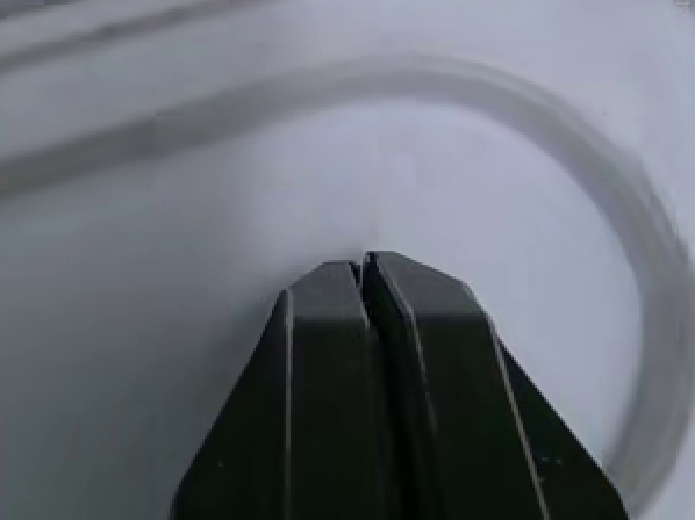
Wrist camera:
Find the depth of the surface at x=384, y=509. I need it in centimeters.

6.1 centimeters

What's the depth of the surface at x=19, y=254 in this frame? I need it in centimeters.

9.7 centimeters

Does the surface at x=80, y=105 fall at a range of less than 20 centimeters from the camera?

yes

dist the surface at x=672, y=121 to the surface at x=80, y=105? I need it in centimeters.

7.1 centimeters

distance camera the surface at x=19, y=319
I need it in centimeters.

9.6 centimeters

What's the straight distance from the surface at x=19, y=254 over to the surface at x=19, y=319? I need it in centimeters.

0.7 centimeters

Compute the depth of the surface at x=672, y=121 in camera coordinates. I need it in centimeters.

11.3 centimeters

